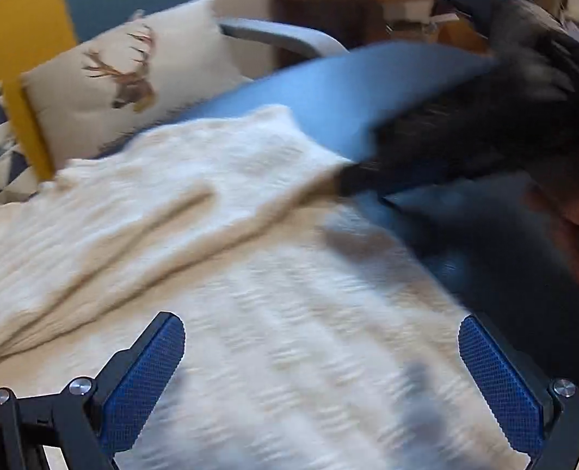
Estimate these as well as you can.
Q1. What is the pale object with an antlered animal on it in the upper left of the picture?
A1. A cushion

Q2. Of pixel column 117, row 404 and the cream knitted sweater at column 195, row 270, which has the smaller depth?
A2. Pixel column 117, row 404 is in front.

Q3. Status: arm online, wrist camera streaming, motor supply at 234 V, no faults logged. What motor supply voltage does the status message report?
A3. 234 V

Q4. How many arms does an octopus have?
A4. Eight

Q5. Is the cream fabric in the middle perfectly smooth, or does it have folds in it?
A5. The cream fabric has folds in it.

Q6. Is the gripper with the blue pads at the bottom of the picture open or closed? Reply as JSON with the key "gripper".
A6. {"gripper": "open"}

Q7. Quick one: depth of pixel column 106, row 291? Answer in metres.
A7. Roughly 0.190 meters.

